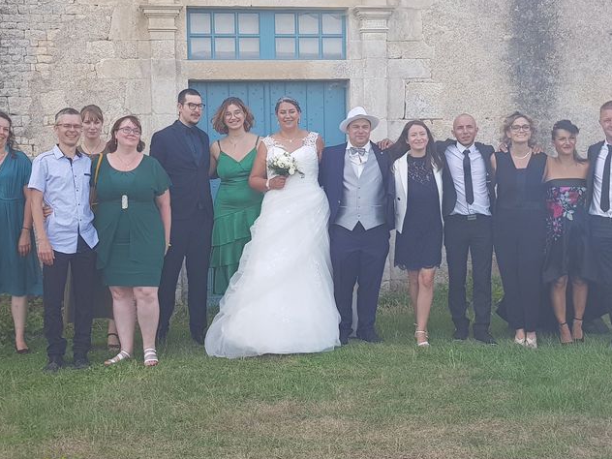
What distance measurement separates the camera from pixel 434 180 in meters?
7.32

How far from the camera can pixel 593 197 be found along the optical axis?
7.34 meters

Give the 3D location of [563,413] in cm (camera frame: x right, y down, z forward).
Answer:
(148, 106, 539)

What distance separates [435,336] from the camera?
25.2 ft

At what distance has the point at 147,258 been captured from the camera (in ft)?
22.0

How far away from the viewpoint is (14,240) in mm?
7254

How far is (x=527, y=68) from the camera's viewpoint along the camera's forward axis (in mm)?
9797

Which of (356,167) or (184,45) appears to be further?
(184,45)

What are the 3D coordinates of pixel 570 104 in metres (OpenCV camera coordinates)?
(2.80, -1.33, 9.87)

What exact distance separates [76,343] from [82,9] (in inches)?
150

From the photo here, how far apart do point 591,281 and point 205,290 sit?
3093 mm

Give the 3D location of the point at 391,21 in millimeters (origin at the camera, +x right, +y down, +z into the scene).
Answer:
(883, -2140, 9617)

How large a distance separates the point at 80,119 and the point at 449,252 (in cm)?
305

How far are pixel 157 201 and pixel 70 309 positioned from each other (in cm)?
128

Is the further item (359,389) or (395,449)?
(359,389)

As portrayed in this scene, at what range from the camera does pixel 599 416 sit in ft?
17.5

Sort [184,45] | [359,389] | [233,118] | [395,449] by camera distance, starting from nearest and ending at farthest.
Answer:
[395,449]
[359,389]
[233,118]
[184,45]

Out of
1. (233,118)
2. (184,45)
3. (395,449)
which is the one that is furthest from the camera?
(184,45)

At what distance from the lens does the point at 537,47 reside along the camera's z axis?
9781 mm

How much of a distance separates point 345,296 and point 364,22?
133 inches

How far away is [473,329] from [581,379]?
1714mm

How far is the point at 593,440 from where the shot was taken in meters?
4.96

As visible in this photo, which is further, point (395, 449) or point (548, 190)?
point (548, 190)
